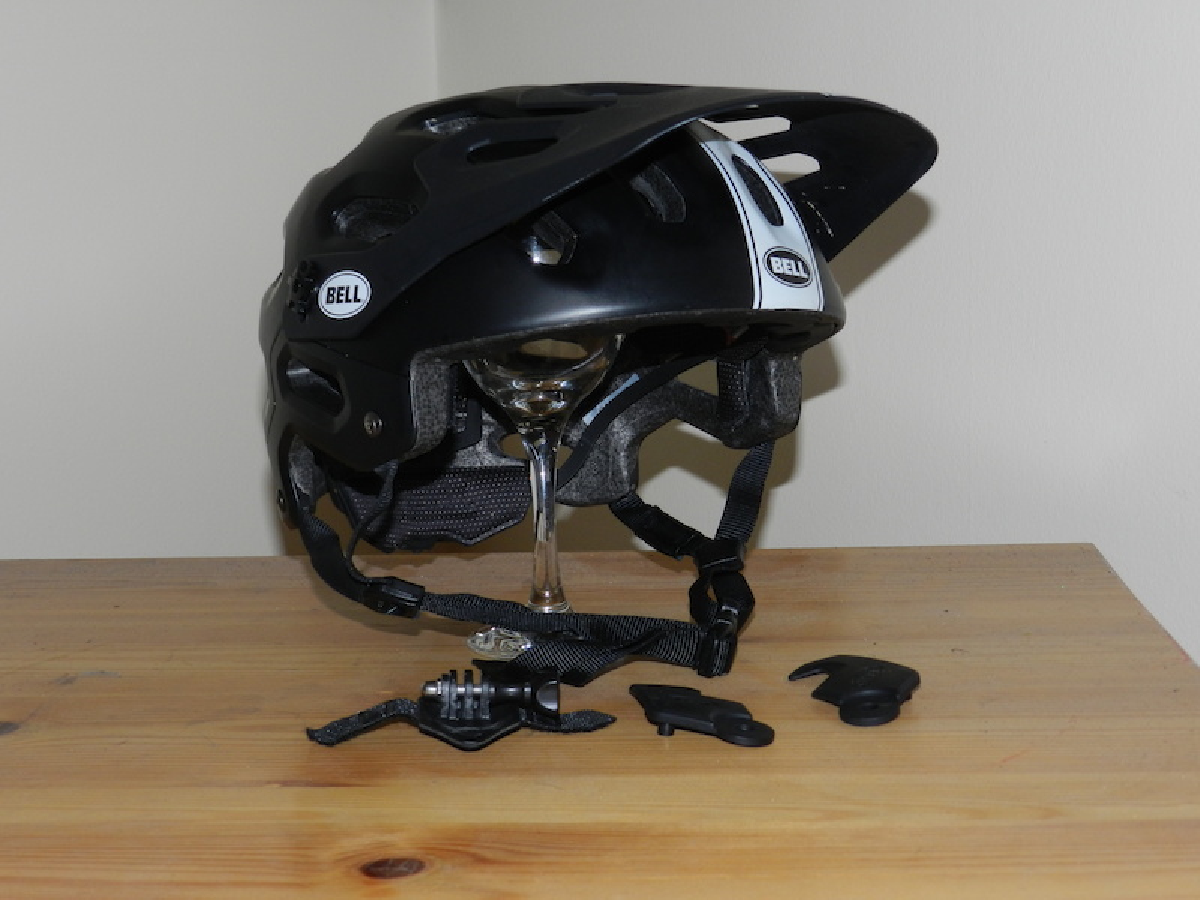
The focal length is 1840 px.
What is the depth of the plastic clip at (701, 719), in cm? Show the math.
Opposite edges: (642, 709), (770, 727)
Physical size ≈ 4.8 cm
Apparent size = √((770 − 642)² + (727 − 709)²) = 129 px
Distance from the camera = focal length × physical size ÷ apparent size = 1840 × 4.8 ÷ 129 = 68.5 cm
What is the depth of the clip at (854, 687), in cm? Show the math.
Opposite edges: (788, 675), (912, 696)
Physical size ≈ 4.8 cm
Apparent size = √((912 − 788)² + (696 − 675)²) = 126 px
Distance from the camera = focal length × physical size ÷ apparent size = 1840 × 4.8 ÷ 126 = 70.1 cm
